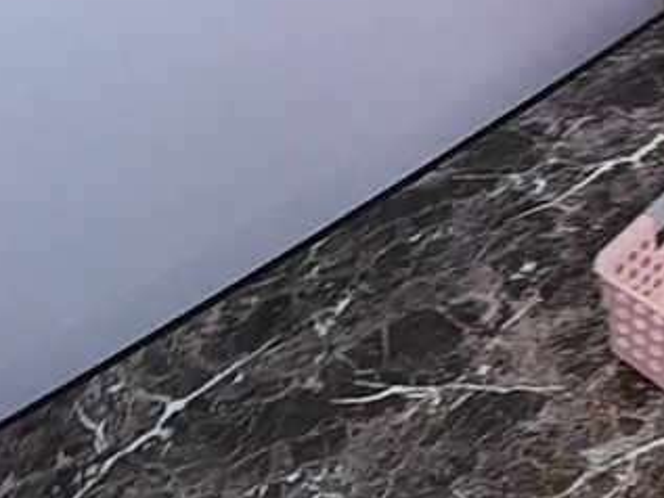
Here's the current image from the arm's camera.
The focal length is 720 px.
1. The point at (x=323, y=44) and the point at (x=133, y=21): which of them is farther from the lens?
the point at (x=323, y=44)
2. Tell me how far into the scene the point at (x=227, y=365) sits, measured from the camera.
~58.4cm
3. Checking: how far is the point at (x=17, y=304) from my camera right now?
~58.1cm
